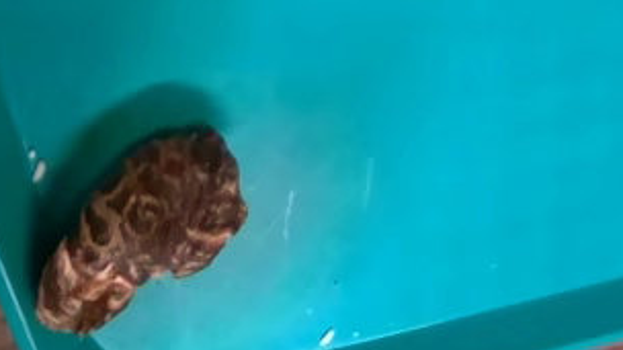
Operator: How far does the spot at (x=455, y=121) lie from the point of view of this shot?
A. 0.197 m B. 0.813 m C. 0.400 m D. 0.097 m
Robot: A
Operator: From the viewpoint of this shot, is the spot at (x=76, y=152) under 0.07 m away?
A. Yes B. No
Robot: B
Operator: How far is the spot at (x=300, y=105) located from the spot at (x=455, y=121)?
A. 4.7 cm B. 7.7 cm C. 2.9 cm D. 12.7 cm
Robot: A
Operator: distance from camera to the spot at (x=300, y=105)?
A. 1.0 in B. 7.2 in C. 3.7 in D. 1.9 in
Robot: B
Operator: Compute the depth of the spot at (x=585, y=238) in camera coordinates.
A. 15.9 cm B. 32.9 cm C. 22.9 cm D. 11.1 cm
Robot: C
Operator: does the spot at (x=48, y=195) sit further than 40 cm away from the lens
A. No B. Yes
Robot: A
